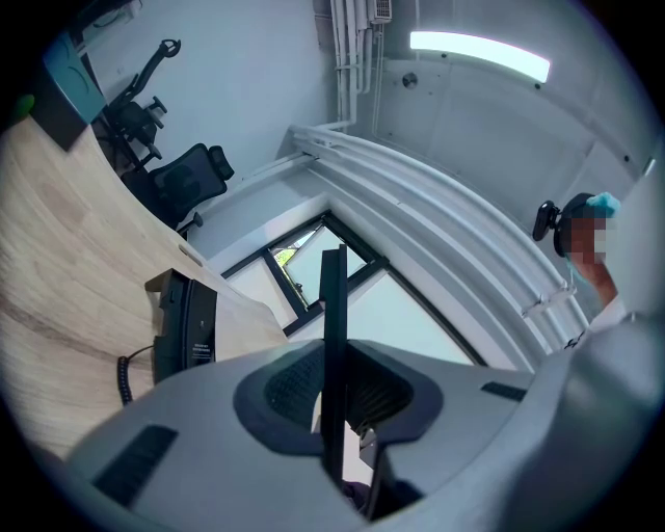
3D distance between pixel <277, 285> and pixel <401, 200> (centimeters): 128.0
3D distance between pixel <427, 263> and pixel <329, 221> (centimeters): 108.4
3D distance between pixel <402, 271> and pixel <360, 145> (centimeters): 112.3
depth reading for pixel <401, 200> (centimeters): 109.0
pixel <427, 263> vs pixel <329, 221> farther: pixel <329, 221>
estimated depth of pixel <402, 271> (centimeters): 129.4
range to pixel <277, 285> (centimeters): 140.7
